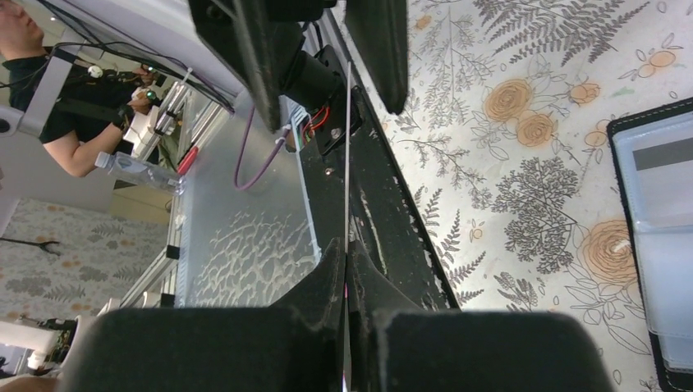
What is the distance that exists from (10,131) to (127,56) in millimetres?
230

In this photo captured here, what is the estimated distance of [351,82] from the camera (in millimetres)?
476

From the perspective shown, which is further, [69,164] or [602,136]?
[69,164]

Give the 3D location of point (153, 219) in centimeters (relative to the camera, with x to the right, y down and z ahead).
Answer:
(-131.2, 15.9, 241.8)

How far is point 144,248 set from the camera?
2.17m

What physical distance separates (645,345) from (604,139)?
12.8cm

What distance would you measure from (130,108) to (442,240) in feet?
4.55

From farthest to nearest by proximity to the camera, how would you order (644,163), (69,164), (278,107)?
(69,164)
(644,163)
(278,107)

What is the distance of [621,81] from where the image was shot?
23.7 centimetres

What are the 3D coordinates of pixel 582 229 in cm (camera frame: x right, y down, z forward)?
(15.2, 2.1, 22.4)

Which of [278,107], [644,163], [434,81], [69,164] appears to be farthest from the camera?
[69,164]

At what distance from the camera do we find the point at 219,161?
0.74 metres

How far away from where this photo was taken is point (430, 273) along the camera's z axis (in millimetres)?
293

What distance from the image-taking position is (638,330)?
189mm

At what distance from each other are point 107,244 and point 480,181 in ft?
7.57

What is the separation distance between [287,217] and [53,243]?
6.587ft

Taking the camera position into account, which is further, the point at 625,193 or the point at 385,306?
the point at 625,193

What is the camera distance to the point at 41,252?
177.7 cm

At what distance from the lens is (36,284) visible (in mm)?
1677

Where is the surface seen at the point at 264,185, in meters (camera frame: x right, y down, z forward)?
(-0.127, -0.016, 0.557)

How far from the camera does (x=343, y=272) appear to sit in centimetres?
10.1

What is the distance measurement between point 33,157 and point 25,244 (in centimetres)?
60.8

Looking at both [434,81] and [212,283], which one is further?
[212,283]
